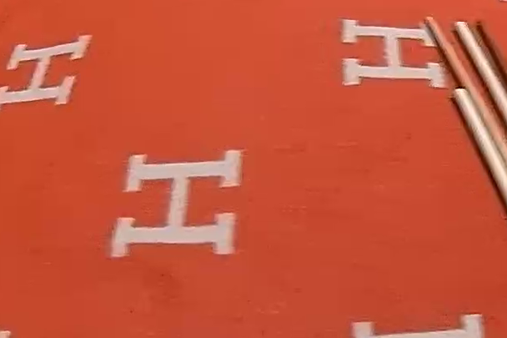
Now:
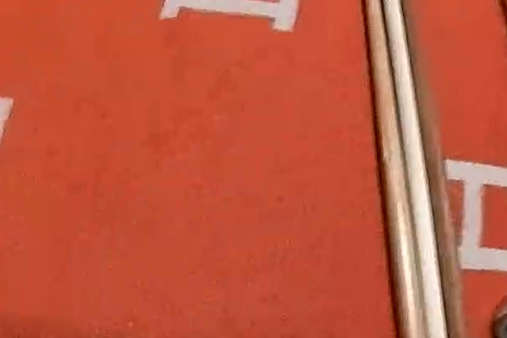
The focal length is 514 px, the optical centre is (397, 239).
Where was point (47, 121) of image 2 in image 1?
[279, 164]
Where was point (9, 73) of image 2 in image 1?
[222, 131]
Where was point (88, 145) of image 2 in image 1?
[322, 178]
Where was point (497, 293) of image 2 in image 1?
out of view
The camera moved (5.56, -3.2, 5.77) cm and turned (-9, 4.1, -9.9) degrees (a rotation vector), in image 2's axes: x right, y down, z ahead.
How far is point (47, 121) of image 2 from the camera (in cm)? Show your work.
In image 1: (279, 164)
Lens distortion: too large to triangulate
Depth ~ 12.7 cm
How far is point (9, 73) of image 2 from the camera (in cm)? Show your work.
In image 1: (222, 131)
Lens distortion: too large to triangulate
Depth ~ 12.6 cm
